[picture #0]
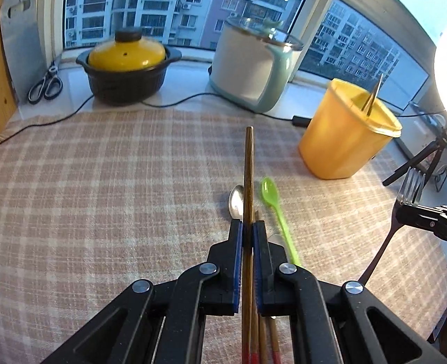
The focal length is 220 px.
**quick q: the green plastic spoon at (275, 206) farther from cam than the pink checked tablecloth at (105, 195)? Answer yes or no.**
Yes.

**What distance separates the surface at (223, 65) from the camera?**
Approximately 0.370 meters.

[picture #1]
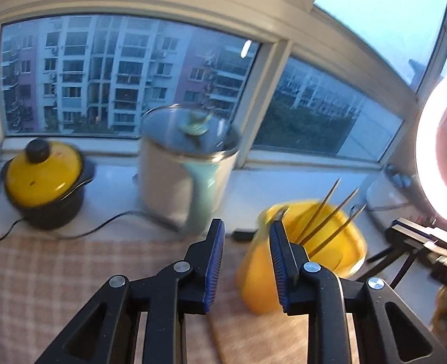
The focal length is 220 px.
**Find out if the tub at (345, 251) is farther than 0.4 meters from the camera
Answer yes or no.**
No.

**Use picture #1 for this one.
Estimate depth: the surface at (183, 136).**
Approximately 0.309 meters.

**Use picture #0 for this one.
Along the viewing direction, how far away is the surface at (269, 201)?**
Approximately 0.280 meters.

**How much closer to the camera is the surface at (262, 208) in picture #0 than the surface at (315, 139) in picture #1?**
0.391 meters.

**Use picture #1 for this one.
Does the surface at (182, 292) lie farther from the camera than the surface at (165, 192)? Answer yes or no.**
No.

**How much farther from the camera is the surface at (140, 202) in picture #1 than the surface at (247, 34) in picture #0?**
0.076 meters.

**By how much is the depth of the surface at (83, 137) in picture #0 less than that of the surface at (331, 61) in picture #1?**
0.137 meters.

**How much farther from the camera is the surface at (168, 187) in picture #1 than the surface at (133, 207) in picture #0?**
0.070 meters.

